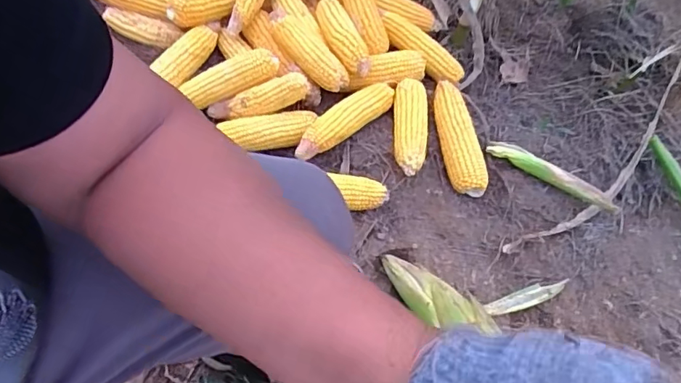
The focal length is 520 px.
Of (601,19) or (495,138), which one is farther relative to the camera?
(601,19)

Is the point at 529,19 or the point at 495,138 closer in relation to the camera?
the point at 495,138

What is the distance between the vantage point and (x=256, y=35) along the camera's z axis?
0.927 meters

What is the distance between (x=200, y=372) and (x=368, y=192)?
360 mm

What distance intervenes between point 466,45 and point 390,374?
90.2 cm

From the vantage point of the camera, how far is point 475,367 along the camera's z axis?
20.0 centimetres

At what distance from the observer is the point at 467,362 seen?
204 mm

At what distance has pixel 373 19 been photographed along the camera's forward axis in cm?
94.0

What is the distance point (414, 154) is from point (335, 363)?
0.639 metres

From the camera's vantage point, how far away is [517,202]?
85.8 cm

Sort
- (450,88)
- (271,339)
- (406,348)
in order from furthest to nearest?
(450,88) → (271,339) → (406,348)

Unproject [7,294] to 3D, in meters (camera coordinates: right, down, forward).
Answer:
(-0.167, 0.052, 0.259)

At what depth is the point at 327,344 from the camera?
0.226 meters

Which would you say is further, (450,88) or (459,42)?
(459,42)

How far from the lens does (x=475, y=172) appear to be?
84.6cm

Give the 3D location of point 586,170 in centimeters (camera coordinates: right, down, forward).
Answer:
(42.3, -3.7, 88.7)

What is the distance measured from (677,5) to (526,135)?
1.776ft

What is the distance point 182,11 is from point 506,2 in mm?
655

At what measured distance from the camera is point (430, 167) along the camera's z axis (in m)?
0.891

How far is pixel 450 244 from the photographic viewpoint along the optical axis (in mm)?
827

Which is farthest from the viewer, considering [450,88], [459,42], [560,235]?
[459,42]

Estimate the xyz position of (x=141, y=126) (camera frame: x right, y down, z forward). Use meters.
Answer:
(-0.105, -0.034, 0.274)

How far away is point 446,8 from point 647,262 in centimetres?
59.3
